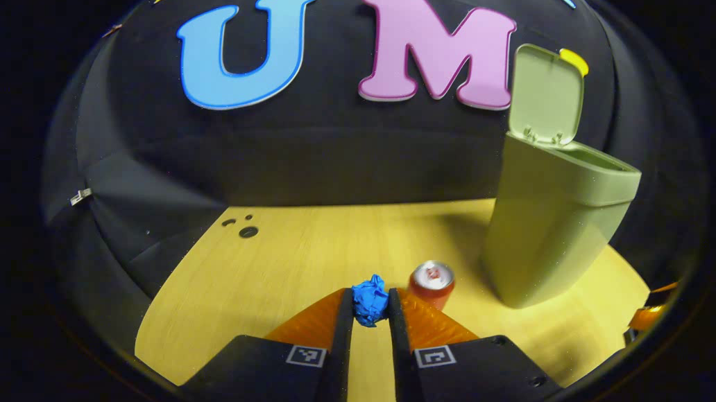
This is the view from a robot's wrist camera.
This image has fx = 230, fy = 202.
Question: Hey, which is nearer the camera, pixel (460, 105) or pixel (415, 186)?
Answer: Pixel (460, 105).

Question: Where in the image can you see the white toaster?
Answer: I don't see a white toaster.

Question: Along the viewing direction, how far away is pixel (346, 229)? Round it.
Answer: Approximately 53 cm.

